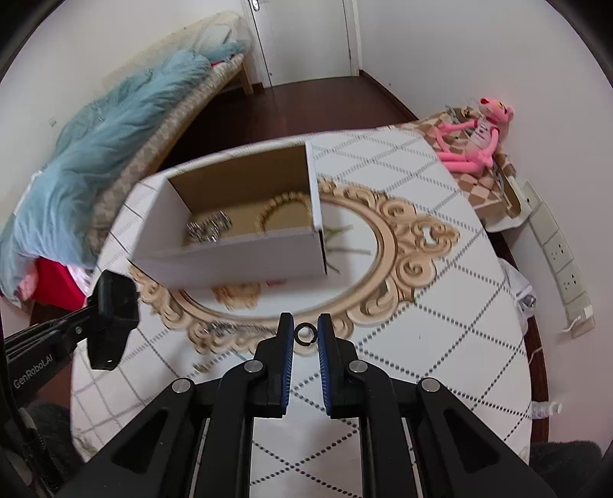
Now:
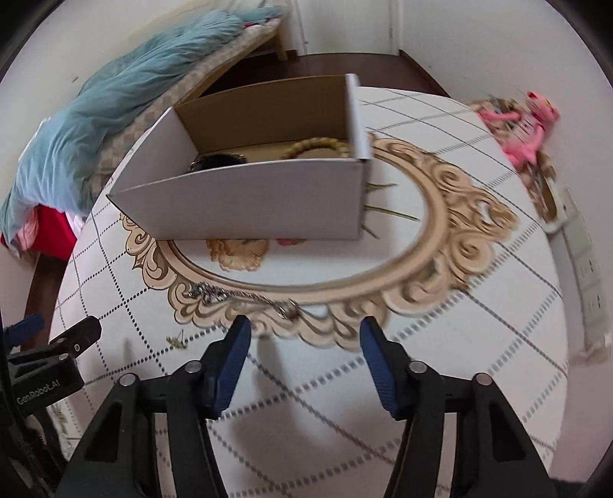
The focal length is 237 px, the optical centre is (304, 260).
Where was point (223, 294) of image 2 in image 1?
[231, 327]
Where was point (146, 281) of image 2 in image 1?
[166, 324]
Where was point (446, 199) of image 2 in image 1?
[394, 230]
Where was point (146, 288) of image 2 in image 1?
[167, 329]
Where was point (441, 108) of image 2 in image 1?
[392, 143]
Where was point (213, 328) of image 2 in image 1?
[227, 353]
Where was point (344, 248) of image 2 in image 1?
[316, 283]
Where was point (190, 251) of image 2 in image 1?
[200, 297]
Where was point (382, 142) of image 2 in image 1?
[339, 190]
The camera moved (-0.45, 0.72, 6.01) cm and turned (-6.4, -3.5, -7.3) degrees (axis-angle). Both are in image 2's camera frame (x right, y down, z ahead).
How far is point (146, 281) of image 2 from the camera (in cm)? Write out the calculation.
In image 1: (166, 324)
Lens distortion: too large to triangulate
Depth ≈ 17.3 cm
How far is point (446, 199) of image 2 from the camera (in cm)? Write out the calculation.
In image 1: (394, 230)
Lens distortion: too large to triangulate
Depth ≈ 16.7 cm
